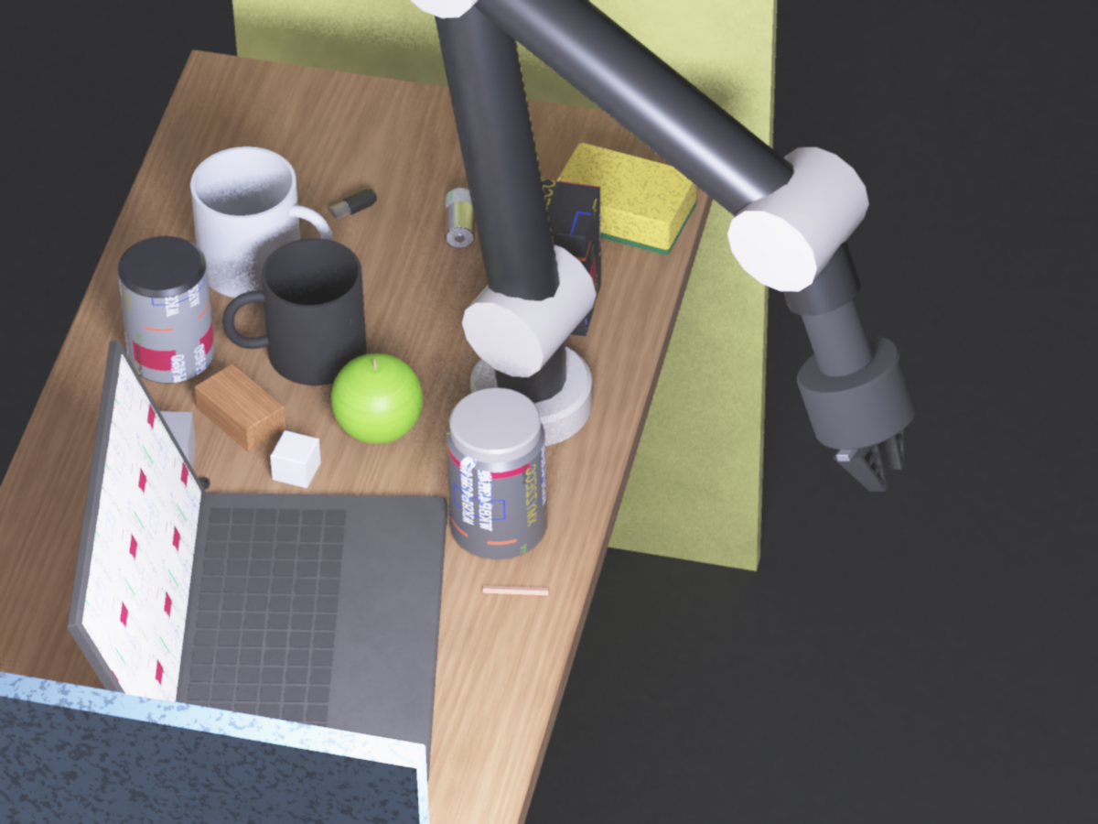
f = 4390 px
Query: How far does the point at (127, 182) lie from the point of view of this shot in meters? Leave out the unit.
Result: 5.01
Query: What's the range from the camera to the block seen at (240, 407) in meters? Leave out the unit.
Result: 3.67
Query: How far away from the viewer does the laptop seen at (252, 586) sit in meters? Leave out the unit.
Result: 3.55
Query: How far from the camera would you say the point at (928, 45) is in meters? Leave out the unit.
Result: 5.16
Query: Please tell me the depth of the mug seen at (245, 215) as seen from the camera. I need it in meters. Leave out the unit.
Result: 3.84
